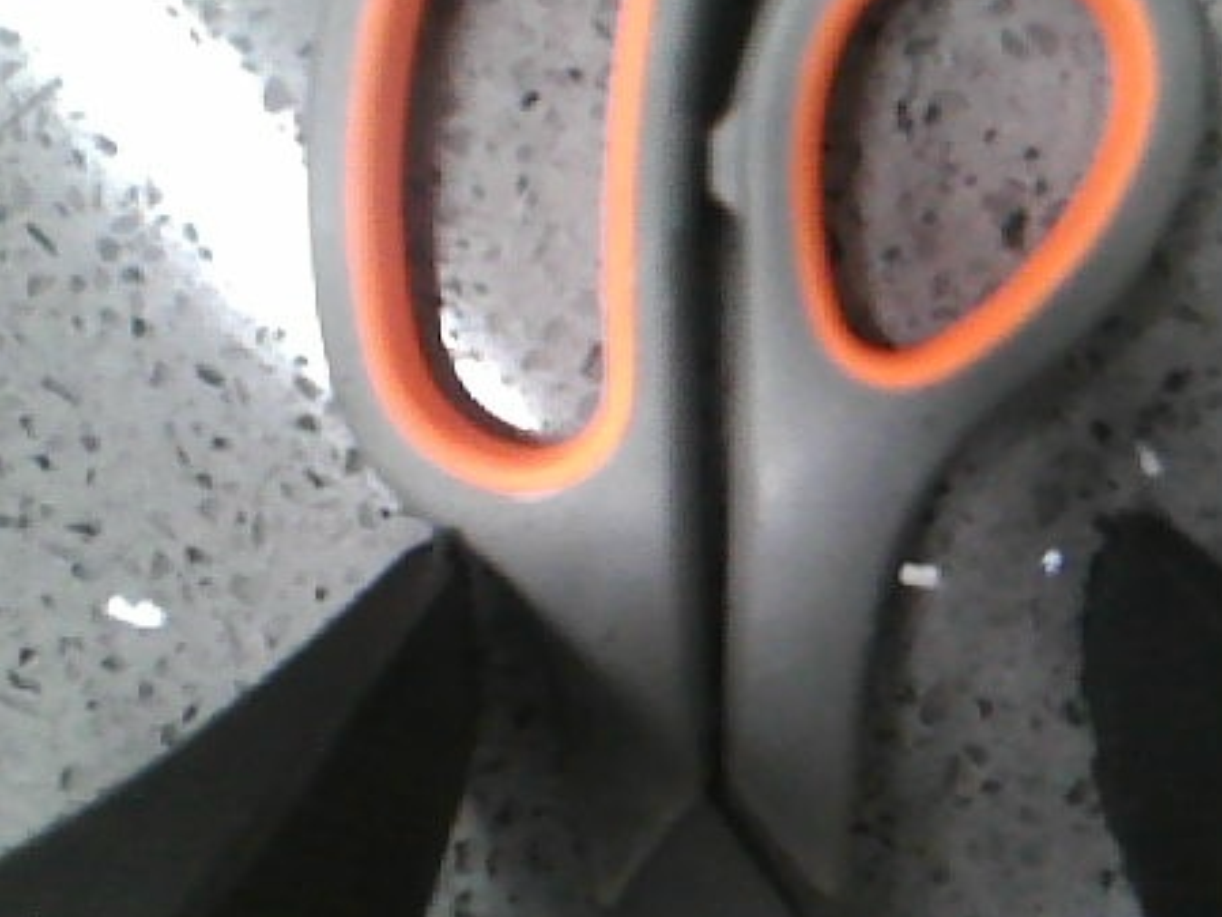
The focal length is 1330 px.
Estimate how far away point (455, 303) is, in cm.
12.6
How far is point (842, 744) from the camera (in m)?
0.118
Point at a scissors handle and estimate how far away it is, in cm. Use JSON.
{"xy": [583, 518], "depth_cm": 11.6}
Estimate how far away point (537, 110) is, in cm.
12.7
